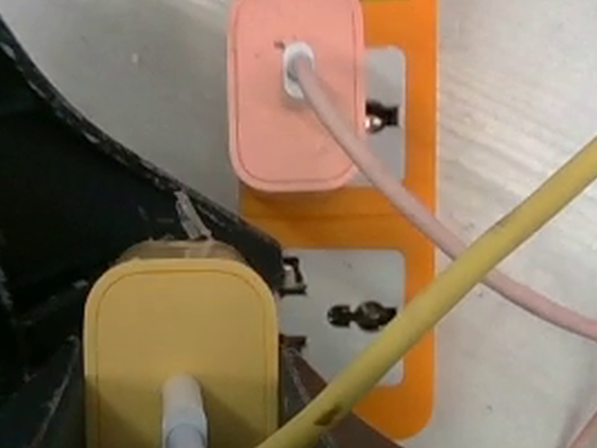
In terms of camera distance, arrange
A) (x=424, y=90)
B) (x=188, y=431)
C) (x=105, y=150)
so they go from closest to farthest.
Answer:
(x=188, y=431)
(x=105, y=150)
(x=424, y=90)

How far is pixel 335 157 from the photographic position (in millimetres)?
177

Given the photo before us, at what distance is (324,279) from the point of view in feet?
0.73

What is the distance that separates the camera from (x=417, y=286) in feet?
0.72

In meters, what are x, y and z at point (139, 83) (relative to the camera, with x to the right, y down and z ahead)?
(-0.047, -0.041, 0.254)

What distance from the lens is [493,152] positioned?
24.8 centimetres

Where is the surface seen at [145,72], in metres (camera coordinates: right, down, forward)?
(-0.045, -0.044, 0.254)

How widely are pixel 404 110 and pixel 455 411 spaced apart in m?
0.09

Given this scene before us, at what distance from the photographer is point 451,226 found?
249 millimetres

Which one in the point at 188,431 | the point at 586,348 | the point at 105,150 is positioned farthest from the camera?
the point at 586,348

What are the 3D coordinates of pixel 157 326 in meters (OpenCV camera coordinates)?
(-0.020, 0.014, 0.122)

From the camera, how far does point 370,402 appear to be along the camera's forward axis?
216 mm

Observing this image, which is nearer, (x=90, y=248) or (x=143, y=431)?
(x=143, y=431)

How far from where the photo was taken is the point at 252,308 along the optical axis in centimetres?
12.3

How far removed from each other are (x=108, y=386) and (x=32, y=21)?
16.8cm

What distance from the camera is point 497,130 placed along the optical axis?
0.25 metres

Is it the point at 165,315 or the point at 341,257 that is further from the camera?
the point at 341,257

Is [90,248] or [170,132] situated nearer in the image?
[90,248]

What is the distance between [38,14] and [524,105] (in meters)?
0.14

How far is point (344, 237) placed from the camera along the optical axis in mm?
218

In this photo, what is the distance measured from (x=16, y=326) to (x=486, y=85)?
15.0 centimetres

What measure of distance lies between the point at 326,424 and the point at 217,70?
16.5 cm
